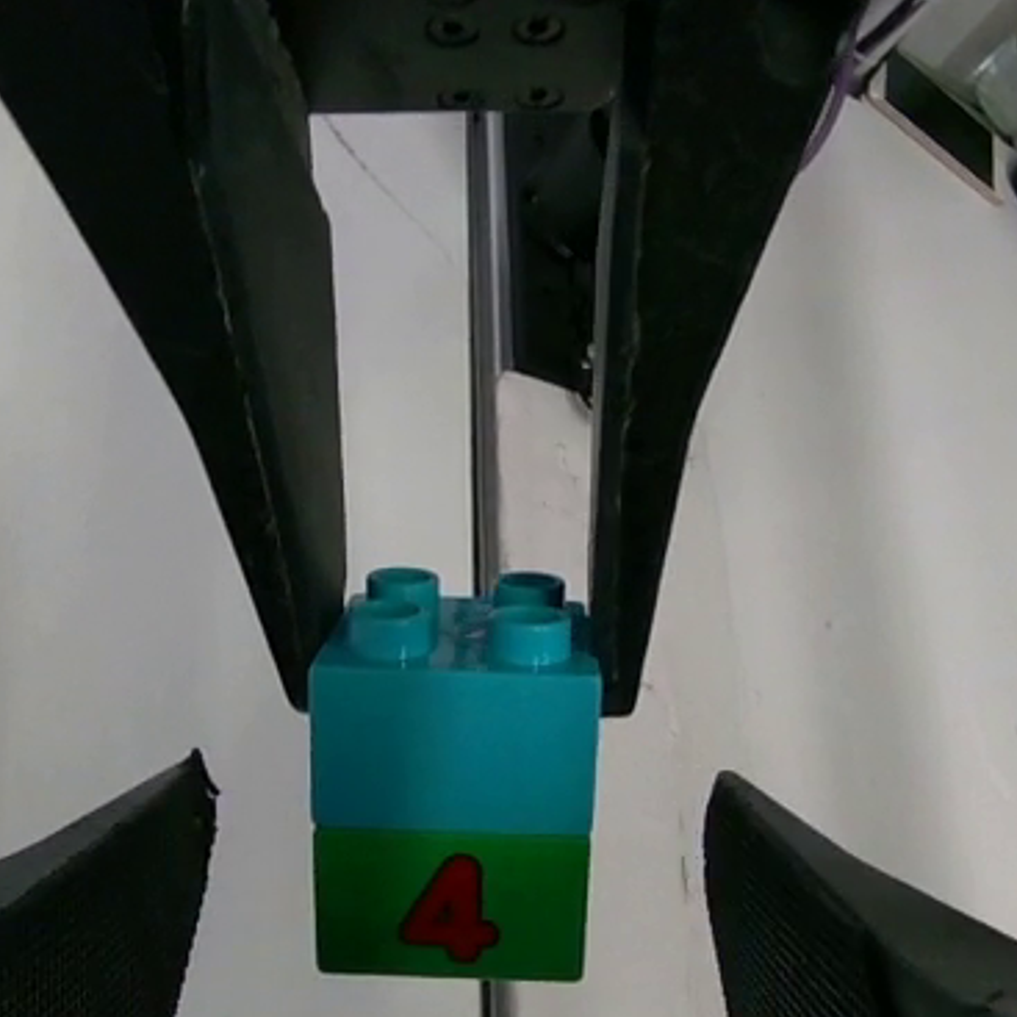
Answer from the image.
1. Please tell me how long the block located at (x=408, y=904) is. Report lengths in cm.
Roughly 3.1 centimeters.
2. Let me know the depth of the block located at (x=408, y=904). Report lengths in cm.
12.4 centimeters from the camera.
